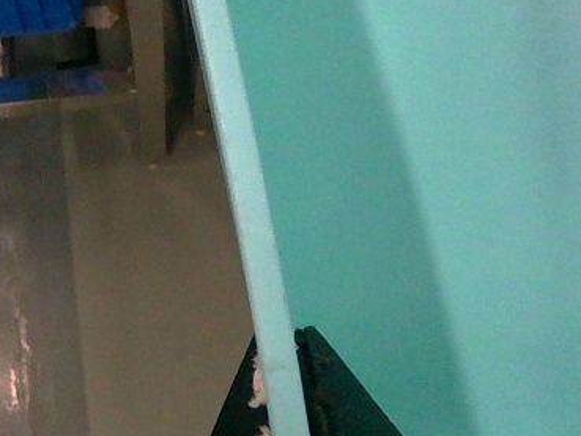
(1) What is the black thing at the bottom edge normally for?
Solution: Gripping and holding objects
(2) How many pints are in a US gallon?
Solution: There are 8 pints in a US gallon.
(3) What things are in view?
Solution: Teal panel, blue objects, metal frame, floor, black gripper tip
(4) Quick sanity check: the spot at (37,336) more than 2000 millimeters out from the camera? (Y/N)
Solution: N
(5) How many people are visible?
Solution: There are no people in view.
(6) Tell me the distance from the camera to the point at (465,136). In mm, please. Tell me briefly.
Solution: Roughly 175 millimeters.
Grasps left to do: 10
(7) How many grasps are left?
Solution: There are 10 grasps left to do.
